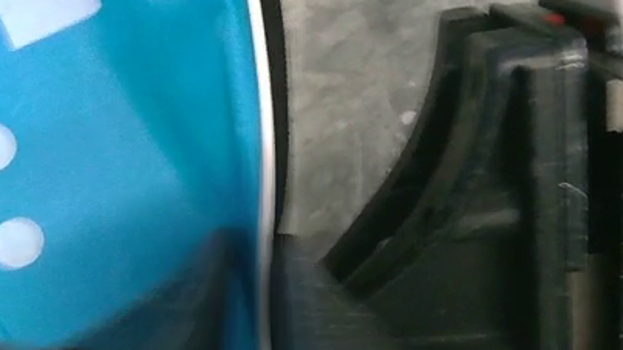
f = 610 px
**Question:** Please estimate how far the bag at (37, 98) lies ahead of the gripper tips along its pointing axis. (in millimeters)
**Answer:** Roughly 37 mm ahead of the tips.

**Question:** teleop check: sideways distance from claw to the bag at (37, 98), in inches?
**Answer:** Probably 2.4 in to the left.

